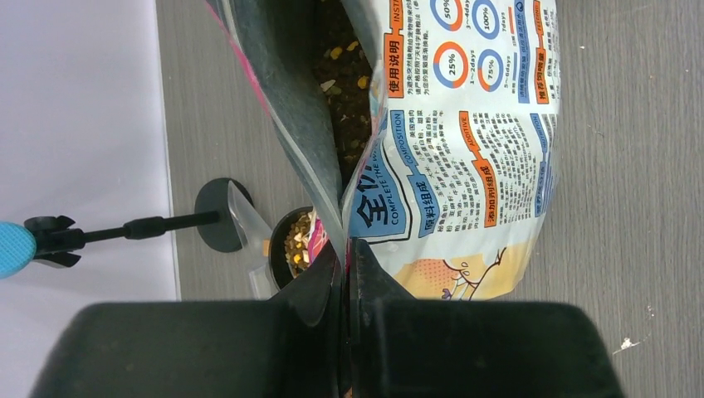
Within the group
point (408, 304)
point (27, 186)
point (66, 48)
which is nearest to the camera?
point (408, 304)

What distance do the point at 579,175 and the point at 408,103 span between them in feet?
0.759

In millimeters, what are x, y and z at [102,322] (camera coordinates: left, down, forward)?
(23, 11, 33)

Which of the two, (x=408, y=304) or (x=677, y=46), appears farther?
(x=677, y=46)

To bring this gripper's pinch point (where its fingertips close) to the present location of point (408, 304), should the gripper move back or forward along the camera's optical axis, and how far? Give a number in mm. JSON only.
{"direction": "back", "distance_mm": 115}

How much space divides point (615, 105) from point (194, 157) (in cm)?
53.8

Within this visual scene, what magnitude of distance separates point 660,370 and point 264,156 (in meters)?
0.479

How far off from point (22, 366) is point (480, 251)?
567mm

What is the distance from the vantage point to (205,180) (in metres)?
0.551

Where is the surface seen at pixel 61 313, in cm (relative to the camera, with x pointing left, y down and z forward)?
(39.2, 15.3, 47.8)

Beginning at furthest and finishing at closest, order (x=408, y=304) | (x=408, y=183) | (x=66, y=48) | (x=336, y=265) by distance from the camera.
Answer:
(x=66, y=48) → (x=408, y=183) → (x=336, y=265) → (x=408, y=304)

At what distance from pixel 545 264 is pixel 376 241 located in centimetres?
25.8

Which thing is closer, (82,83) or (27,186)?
(27,186)

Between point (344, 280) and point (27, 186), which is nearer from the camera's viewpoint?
point (344, 280)

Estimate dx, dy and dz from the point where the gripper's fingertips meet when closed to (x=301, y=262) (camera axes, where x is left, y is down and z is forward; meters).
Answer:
(0.058, 0.058, 0.288)

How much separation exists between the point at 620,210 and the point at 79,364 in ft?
1.271

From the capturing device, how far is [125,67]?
0.552 meters

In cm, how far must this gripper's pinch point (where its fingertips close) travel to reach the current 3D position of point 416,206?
4.6

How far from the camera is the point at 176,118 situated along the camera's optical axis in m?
0.572

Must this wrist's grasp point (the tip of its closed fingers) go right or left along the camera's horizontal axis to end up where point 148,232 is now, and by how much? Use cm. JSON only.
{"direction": "left", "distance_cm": 23.4}

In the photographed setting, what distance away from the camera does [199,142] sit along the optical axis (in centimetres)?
55.1

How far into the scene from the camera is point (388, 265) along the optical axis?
0.166 meters

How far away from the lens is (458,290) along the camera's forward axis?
7.71 inches

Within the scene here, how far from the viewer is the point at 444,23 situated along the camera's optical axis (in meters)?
0.195

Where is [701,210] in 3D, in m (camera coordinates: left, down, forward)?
(-0.286, 0.009, 0.291)

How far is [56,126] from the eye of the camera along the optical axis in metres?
0.476

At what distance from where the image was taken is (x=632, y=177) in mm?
310
